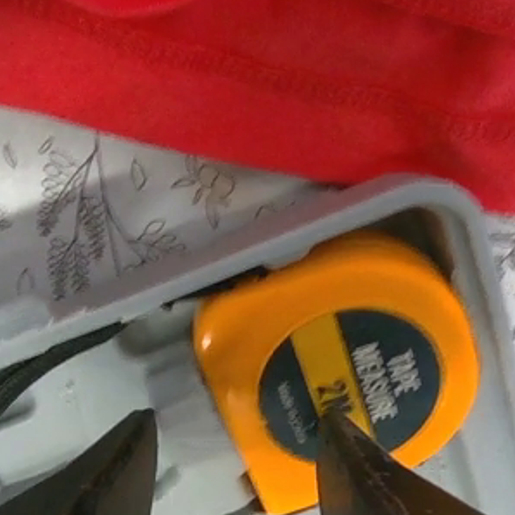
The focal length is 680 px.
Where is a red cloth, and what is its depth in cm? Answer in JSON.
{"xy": [344, 49], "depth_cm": 13.1}
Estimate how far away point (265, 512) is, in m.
0.175
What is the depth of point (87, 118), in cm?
12.8
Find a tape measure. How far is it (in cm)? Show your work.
Location: (360, 330)
Endpoints: (223, 422), (463, 311)
Span in pixels = sqrt((463 - 223)**2 + (422 - 311)**2) = 264 px
Actual span ~ 5.7 cm
Distance = focal length * actual span / span in pixels = 680 * 5.7 / 264 = 14.7 cm
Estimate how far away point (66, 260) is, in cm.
15.5
